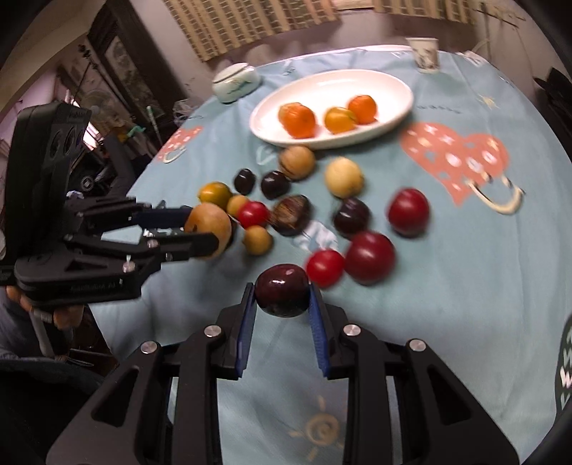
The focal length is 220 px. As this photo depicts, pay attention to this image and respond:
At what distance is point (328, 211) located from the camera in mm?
213

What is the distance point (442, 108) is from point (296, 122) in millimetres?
229

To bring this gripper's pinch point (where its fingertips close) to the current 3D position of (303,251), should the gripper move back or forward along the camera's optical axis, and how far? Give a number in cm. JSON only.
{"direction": "forward", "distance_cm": 7.1}

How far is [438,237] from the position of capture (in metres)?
0.16

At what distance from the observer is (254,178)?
0.880 feet

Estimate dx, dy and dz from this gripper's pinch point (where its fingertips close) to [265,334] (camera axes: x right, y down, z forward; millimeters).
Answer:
(-16, 47, 39)

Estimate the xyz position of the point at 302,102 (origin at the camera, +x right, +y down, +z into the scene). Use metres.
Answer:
(0.036, -0.241, 0.349)

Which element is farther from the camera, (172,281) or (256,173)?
(256,173)

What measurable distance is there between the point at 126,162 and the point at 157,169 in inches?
69.52

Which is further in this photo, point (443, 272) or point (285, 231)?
point (285, 231)

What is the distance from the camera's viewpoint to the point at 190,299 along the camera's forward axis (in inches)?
8.50

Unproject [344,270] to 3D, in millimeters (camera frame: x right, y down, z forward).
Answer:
(47, 28, 161)

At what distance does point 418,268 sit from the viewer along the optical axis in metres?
0.15

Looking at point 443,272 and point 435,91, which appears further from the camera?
point 435,91

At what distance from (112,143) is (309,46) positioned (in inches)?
73.06

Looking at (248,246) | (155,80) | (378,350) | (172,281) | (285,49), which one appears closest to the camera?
(378,350)

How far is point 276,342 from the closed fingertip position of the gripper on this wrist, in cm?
6.1

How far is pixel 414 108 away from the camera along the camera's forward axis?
0.25 m

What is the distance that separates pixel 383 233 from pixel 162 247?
173 millimetres

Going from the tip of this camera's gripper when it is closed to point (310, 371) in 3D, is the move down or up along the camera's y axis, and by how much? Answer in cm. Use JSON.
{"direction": "down", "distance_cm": 6.5}

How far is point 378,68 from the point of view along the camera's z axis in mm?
354

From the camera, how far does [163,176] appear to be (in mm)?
405

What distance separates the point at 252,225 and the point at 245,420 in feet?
0.60

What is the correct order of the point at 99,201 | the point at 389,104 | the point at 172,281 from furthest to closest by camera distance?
the point at 389,104 > the point at 172,281 > the point at 99,201

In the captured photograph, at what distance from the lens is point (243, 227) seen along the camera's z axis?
0.23 meters

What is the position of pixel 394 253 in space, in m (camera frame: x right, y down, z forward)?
(0.081, 0.014, 0.145)

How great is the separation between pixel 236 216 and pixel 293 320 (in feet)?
0.43
